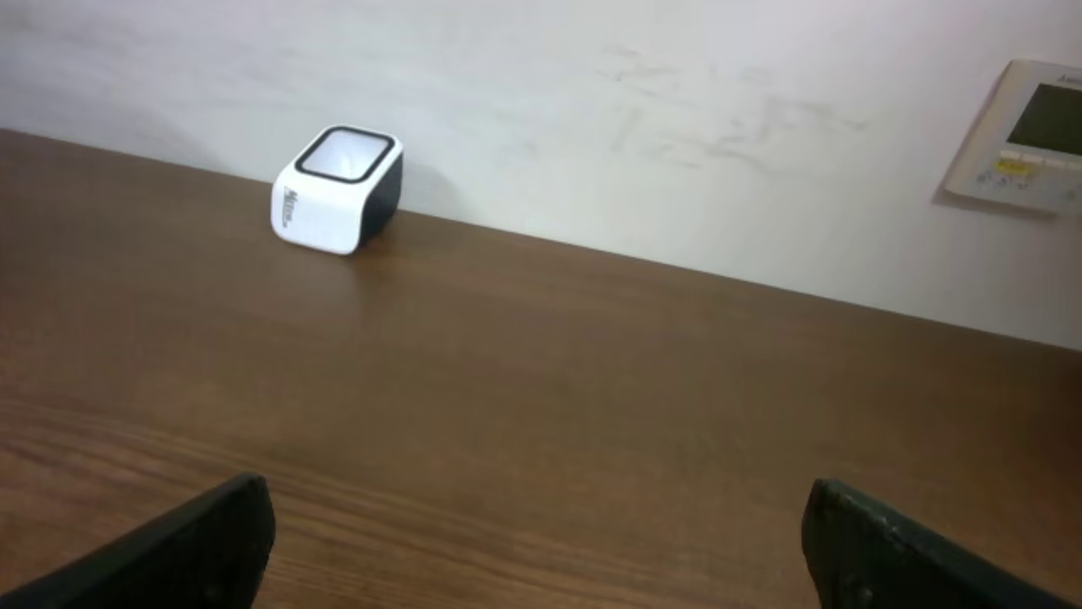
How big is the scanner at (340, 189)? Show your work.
Actual size ≈ 11.3 cm
Edge pixels: (280, 176), (397, 202)
Size in pixels = sqrt((397 - 280)^2 + (202 - 176)^2) = 120 px
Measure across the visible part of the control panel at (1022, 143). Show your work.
Actual size ≈ 12.8 cm
Edge pixels: (1012, 206), (1036, 62)
Size in pixels = sqrt((1036 - 1012)^2 + (206 - 62)^2) = 146 px
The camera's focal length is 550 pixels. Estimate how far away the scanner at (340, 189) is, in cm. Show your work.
Depth = focal length * actual size / size in pixels = 550 * 11.3 / 120 = 51.8 cm
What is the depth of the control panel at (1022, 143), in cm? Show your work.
Depth = focal length * actual size / size in pixels = 550 * 12.8 / 146 = 48.2 cm
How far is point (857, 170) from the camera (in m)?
0.54
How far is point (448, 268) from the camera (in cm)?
52.9
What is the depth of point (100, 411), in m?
0.31
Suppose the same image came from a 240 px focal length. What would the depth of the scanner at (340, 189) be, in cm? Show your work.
Depth = focal length * actual size / size in pixels = 240 * 11.3 / 120 = 22.6 cm
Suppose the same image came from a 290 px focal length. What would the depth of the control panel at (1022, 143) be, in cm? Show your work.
Depth = focal length * actual size / size in pixels = 290 * 12.8 / 146 = 25.4 cm
